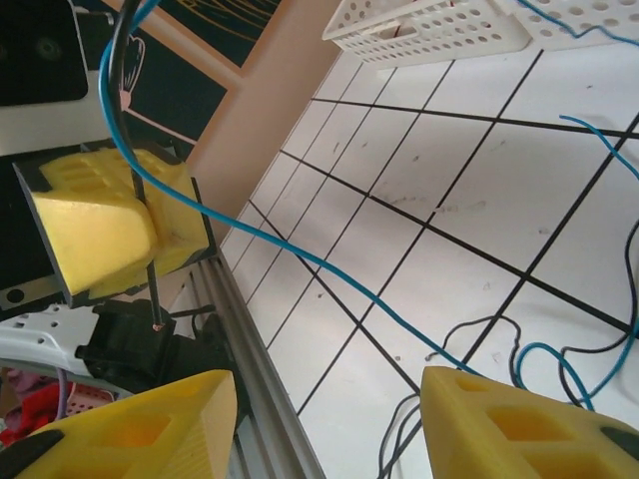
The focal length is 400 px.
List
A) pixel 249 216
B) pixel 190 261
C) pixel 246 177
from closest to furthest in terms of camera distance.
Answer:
pixel 190 261 < pixel 249 216 < pixel 246 177

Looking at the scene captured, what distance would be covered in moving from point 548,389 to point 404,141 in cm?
26.7

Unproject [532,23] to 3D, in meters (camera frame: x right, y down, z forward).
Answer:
(0.148, -0.153, 0.271)

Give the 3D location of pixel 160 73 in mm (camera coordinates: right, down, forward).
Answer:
(-257, -275, 632)

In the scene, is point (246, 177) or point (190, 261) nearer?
point (190, 261)

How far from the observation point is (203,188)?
2.350 ft

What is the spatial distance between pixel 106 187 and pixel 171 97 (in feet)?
1.946

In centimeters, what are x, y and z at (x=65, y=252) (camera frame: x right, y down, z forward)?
(-8.0, 0.3, 12.3)

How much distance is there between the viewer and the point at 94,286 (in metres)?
0.127

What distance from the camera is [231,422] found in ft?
0.299

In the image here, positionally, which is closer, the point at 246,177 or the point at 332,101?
the point at 332,101

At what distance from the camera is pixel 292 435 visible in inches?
13.13

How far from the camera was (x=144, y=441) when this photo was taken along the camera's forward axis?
73mm

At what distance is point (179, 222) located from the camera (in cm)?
12.7

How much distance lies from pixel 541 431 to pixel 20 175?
0.165m

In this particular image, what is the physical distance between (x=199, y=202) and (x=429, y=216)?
8.80 inches

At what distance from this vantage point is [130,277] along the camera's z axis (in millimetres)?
132

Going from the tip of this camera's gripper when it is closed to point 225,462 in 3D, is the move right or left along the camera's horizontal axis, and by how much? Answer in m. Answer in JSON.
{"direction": "left", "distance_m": 0.023}

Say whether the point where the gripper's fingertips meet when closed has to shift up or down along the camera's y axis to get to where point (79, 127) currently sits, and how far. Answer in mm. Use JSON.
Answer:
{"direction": "up", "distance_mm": 84}

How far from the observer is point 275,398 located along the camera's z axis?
14.79 inches

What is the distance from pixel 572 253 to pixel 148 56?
2.125 feet

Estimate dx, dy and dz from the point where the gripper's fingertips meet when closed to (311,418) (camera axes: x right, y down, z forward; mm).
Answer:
(-9, 112, 236)

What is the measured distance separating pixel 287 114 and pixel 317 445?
57.8cm

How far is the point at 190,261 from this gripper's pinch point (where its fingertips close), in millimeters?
77

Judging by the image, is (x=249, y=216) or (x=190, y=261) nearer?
(x=190, y=261)

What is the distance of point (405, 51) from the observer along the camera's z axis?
418mm

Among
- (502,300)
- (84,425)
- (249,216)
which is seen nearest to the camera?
(84,425)
